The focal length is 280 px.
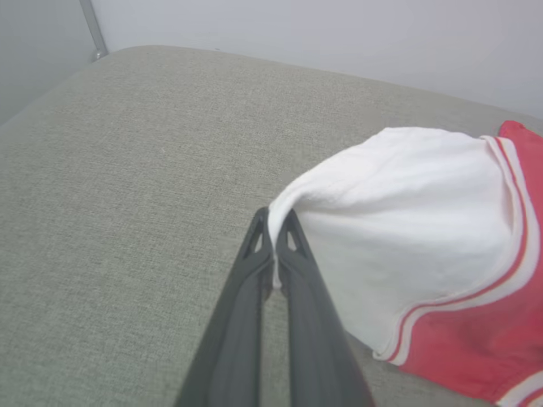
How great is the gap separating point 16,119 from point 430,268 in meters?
0.41

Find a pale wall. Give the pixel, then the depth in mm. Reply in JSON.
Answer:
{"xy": [324, 34], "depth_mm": 526}

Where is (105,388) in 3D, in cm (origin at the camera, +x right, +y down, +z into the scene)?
(-9.1, 10.1, 15.6)

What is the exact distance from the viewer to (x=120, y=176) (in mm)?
244

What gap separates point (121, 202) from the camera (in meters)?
0.23

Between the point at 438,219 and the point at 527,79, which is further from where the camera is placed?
the point at 527,79

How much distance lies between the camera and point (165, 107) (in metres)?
0.31

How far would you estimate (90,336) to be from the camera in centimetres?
17.0

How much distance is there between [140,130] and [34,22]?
17.26 inches

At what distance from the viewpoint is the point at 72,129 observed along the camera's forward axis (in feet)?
0.93

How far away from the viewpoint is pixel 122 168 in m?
0.25

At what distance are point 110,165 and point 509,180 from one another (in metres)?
0.29

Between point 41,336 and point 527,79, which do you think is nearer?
point 41,336

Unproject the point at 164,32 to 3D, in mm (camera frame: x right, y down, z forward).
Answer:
(-236, -377, 606)

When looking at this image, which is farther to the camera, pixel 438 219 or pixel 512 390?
pixel 512 390

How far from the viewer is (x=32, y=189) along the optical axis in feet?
0.77

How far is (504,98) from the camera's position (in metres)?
0.53
